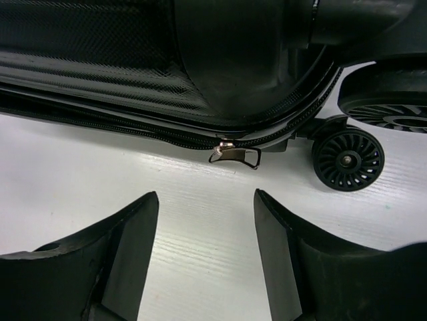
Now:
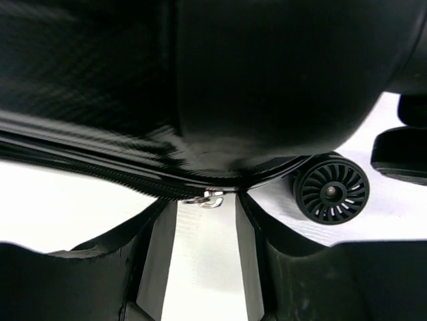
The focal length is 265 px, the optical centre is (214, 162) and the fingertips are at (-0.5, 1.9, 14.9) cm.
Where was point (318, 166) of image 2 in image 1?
[334, 136]
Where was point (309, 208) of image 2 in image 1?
[326, 174]
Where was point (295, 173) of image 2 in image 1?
[314, 145]
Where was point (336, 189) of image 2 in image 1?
[352, 158]
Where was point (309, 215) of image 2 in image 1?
[326, 181]
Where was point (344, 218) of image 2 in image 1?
[359, 185]
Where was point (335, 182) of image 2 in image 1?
[350, 151]
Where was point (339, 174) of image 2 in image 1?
[354, 143]
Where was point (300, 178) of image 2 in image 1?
[317, 148]
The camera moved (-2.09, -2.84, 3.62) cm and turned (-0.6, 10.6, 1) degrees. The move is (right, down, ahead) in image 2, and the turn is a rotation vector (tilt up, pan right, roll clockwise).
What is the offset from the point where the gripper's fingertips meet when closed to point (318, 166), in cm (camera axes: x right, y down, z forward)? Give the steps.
In image 1: (334, 136)
Lens distortion: small
Corrected for the turn = (334, 136) rotated by (0.6, -10.6, -1) degrees = (279, 133)
Disparity in x = 279 - 318 = -39 px
Pixels from centre = 279 - 214 = 65 px
Depth = (focal length × move right - pixels from centre × move ahead) / disparity = (265 × (-2.09) - 65 × 3.62) / (-39) = (-553.85 - 235.3) / (-39) = -789.15 / (-39) = 20.2 cm
Right of the camera = (x - centre x) × depth / focal length = (318 - 214) × 20.2 / 265 = 7.9 cm
Down from the camera = (y - centre y) × depth / focal length = (166 - 162) × 20.2 / 265 = 0.3 cm
From the fingertips = (right, down, depth) - fingertips = (7.9, 0.3, 20.2) - (-0.5, 1.9, 14.9) = (8.4, -1.6, 5.3) cm
If I closed now, would that point be between the fingertips? no
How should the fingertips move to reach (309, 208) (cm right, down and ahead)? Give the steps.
In image 1: (326, 174)
Lens distortion: small
Corrected for the turn = (326, 174) rotated by (0.6, -10.6, -1) degrees = (272, 169)
Disparity in y = 169 - 208 = -39 px
Pixels from centre = 169 - 162 = 7 px
Depth = (focal length × move down - pixels from centre × move ahead) / disparity = (265 × (-2.84) - 7 × 3.62) / (-39) = (-752.6 - 25.34) / (-39) = -777.94 / (-39) = 19.9 cm
Right of the camera = (x - centre x) × depth / focal length = (309 - 214) × 19.9 / 265 = 7.1 cm
Down from the camera = (y - centre y) × depth / focal length = (208 - 162) × 19.9 / 265 = 3.5 cm
From the fingertips = (right, down, depth) - fingertips = (7.1, 3.5, 19.9) - (-0.5, 1.9, 14.9) = (7.6, 1.6, 5.0) cm
If I closed now, would that point be between the fingertips? no
